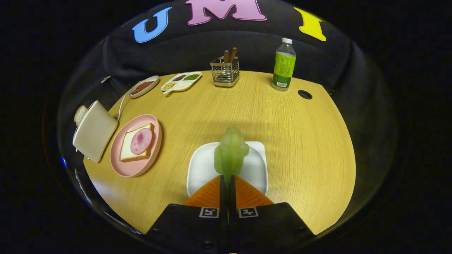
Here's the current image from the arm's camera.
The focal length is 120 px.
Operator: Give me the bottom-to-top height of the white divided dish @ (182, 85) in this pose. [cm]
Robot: In this pose, the height of the white divided dish @ (182, 85) is 1.9 centimeters.
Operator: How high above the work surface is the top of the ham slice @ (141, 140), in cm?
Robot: Measured up from the work surface, the highest point of the ham slice @ (141, 140) is at 3.2 centimeters.
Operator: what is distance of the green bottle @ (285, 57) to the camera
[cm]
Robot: From the look of it, the green bottle @ (285, 57) is 22.2 centimeters from the camera.
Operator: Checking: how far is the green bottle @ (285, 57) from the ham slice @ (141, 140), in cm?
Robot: The direct distance between the green bottle @ (285, 57) and the ham slice @ (141, 140) works out to 44.6 centimeters.
